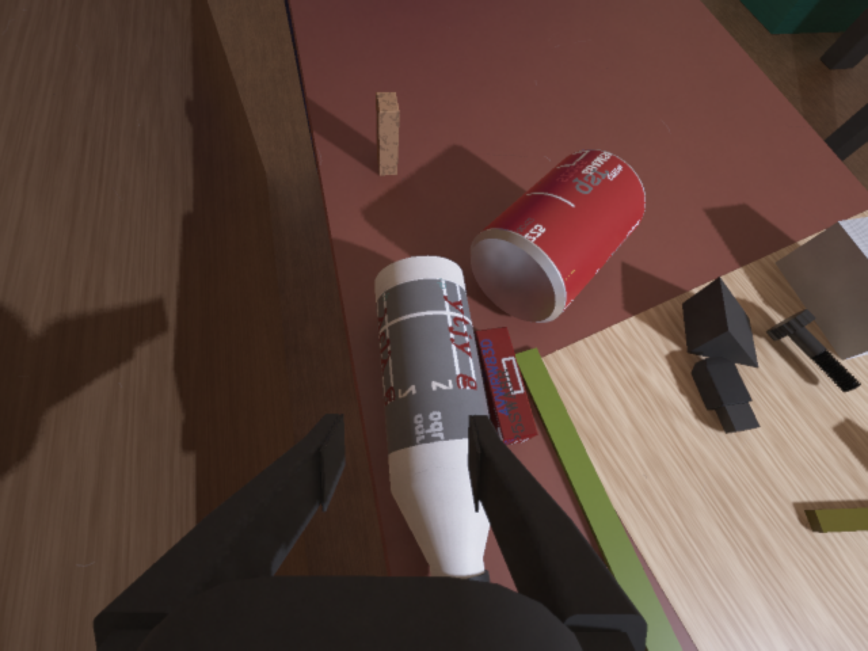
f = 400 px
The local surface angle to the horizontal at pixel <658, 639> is 0°.
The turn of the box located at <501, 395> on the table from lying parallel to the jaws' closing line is 79°.
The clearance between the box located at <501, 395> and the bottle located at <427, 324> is 3 mm.
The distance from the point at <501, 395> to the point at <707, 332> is 159 mm.
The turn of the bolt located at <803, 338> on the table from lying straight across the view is 59°.
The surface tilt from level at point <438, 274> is 17°.
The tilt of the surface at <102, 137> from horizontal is 90°.
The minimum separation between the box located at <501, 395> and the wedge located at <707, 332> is 139 mm.
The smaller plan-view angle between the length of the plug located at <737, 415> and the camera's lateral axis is 81°.
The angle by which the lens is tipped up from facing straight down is 26°.
